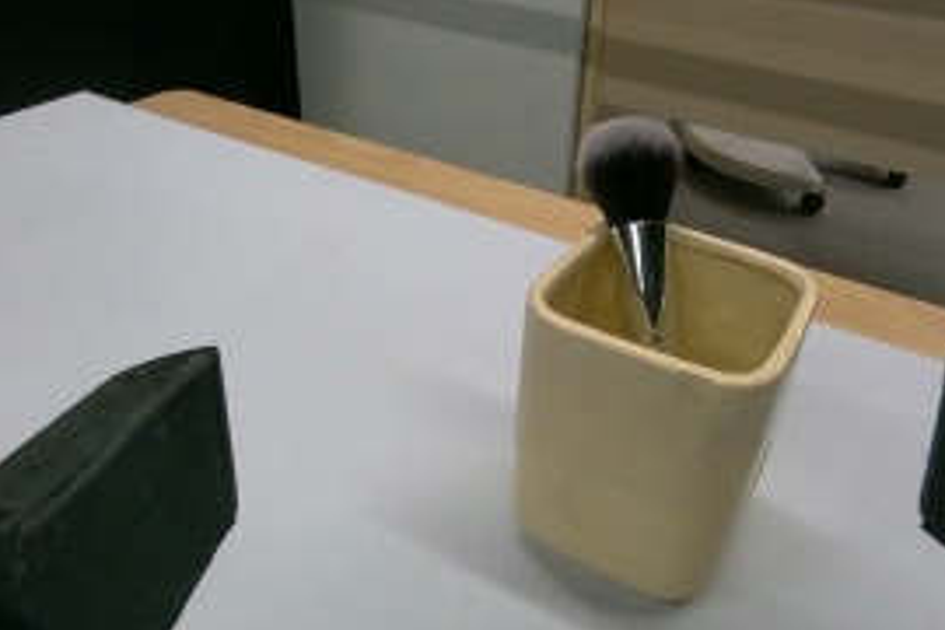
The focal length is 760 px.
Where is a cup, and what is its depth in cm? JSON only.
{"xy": [663, 418], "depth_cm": 22.0}
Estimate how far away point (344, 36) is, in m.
1.751
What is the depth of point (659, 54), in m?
1.430
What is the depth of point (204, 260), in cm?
45.0
